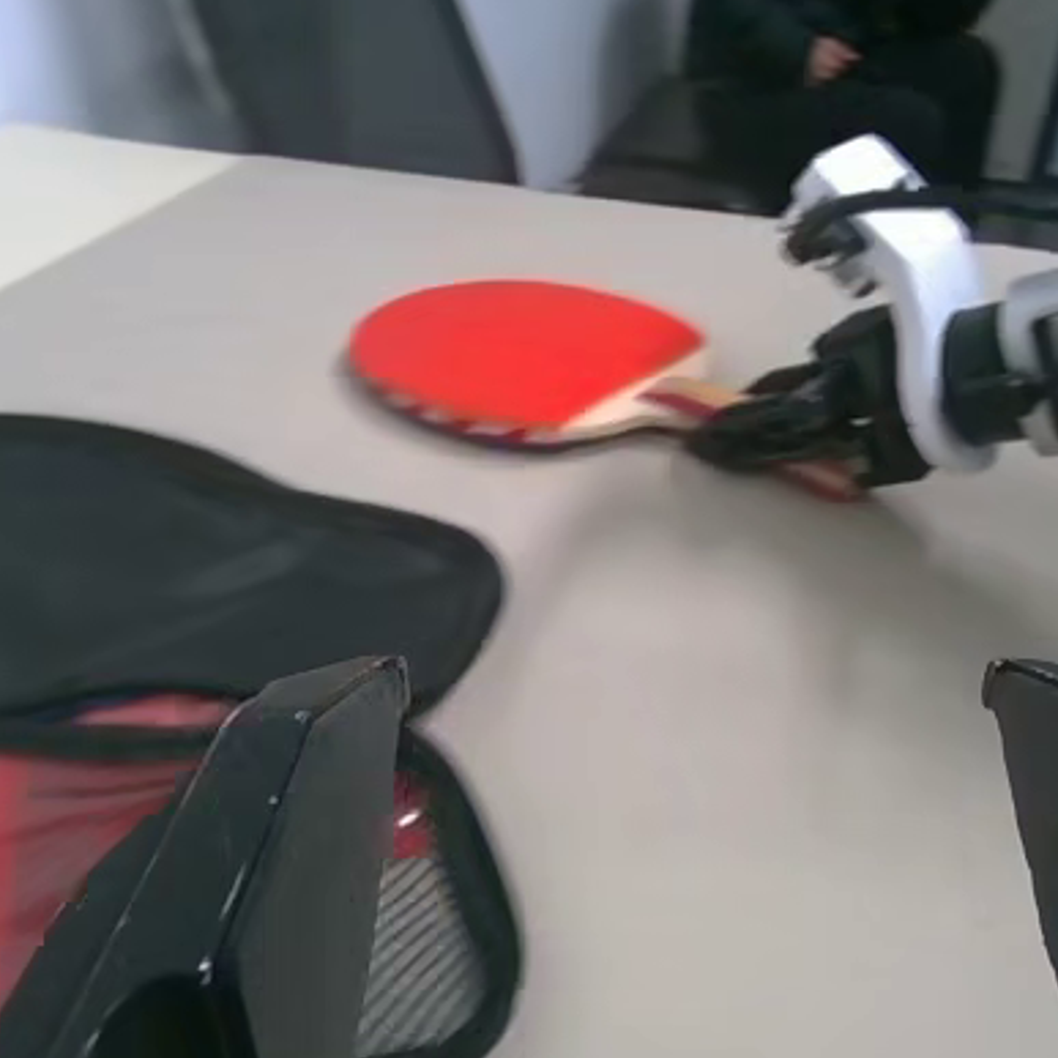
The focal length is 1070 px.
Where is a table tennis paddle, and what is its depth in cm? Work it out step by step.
Position in the image: (597, 375)
Endpoints: (351, 366), (706, 366)
Size in pixels = 706 - 351 = 355 px
Actual size ~ 17.5 cm
Distance = focal length * actual size / size in pixels = 1070 * 17.5 / 355 = 52.7 cm
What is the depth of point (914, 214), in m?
0.37
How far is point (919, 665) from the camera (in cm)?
36.3
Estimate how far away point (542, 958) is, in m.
0.27
